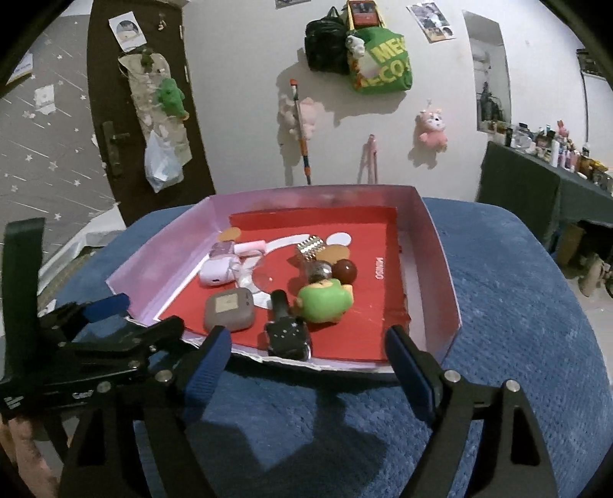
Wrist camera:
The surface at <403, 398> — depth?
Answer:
136 millimetres
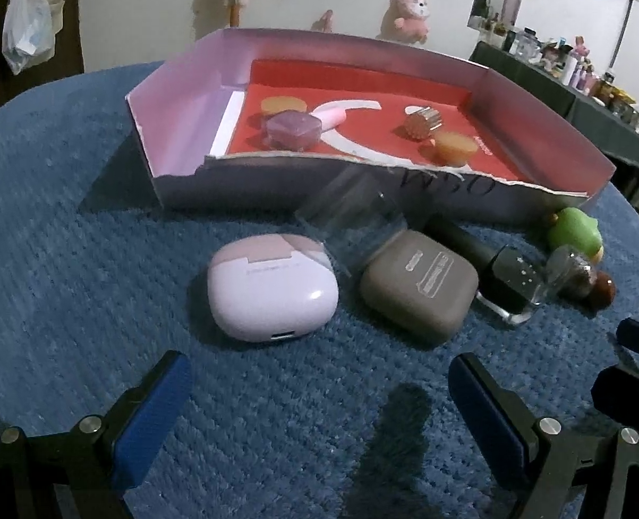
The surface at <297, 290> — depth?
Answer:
120 millimetres
